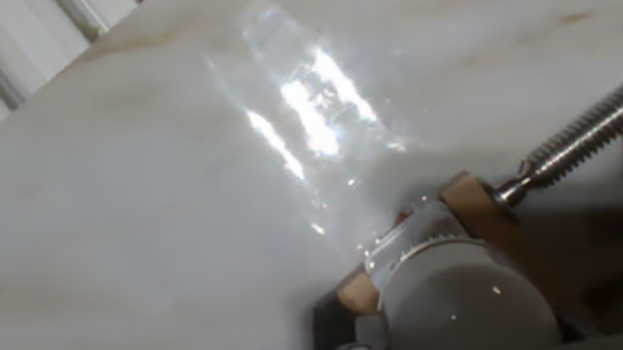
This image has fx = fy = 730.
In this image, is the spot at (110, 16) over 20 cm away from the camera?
Yes.
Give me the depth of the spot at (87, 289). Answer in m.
0.316
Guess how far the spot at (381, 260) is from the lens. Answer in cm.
27.5
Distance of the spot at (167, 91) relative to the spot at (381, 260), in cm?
11.7
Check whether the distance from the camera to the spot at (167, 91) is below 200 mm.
No.
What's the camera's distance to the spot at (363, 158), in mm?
306
